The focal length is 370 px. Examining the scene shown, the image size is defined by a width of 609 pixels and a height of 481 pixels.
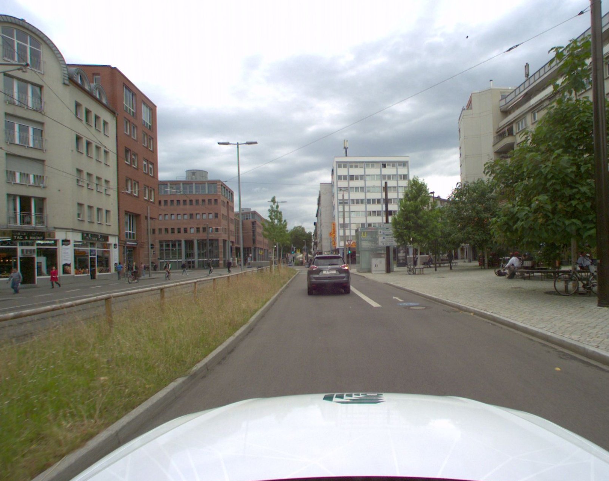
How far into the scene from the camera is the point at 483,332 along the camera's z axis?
6708 mm

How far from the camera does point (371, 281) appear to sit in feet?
75.5

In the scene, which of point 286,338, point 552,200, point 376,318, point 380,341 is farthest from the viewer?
point 552,200

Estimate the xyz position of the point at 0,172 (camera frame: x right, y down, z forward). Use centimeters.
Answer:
(-2154, -474, 2957)

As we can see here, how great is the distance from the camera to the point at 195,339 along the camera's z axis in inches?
238

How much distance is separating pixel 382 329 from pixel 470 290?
785 cm

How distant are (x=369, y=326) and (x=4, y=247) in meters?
31.5

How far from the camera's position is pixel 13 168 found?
30459 mm

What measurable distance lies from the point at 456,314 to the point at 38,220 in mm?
35071

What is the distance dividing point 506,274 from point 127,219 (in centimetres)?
4442

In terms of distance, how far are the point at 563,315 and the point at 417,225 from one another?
21.8 m

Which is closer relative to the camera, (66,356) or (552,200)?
(66,356)

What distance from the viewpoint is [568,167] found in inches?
380

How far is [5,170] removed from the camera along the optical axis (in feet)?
97.9

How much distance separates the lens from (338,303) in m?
12.4

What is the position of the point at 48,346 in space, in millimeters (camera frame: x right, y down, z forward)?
(-3956, 1669, 6248)

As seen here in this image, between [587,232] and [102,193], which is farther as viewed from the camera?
[102,193]

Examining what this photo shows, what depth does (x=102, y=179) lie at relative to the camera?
38.4 metres

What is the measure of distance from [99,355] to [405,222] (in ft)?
84.8

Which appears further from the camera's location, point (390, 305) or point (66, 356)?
point (390, 305)

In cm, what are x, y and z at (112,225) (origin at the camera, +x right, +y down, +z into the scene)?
(-1895, -137, 3980)

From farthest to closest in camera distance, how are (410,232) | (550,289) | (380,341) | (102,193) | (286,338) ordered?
1. (102,193)
2. (410,232)
3. (550,289)
4. (286,338)
5. (380,341)

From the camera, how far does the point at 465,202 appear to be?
101ft
